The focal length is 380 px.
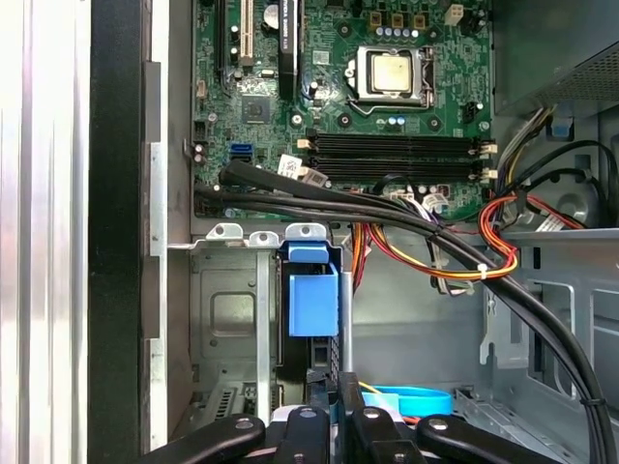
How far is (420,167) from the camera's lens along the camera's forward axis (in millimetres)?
307

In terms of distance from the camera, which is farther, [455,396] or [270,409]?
[455,396]

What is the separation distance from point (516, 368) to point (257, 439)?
0.262 meters

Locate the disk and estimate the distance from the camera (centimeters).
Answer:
[311, 299], 16.2 centimeters

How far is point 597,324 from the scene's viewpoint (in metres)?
0.271

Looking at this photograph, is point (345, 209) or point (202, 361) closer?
point (345, 209)

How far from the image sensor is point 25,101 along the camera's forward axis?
0.304m

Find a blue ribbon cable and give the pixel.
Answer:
(411, 398)

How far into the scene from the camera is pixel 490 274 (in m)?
0.229

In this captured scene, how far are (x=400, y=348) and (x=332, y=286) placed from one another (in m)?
0.192

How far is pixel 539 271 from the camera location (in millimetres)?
266

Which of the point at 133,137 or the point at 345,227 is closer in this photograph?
the point at 133,137

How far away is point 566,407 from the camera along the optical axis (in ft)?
0.795

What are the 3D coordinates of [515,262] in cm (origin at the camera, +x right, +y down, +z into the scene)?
(13.1, 1.6, 24.1)

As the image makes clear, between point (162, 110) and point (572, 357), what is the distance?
9.38 inches

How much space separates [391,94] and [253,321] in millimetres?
216

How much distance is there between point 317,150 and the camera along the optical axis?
0.298 metres

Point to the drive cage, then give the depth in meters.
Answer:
(227,320), 0.311 meters

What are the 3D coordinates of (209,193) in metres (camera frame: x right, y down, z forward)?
(-0.069, -0.029, 0.262)

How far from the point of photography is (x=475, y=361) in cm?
33.2
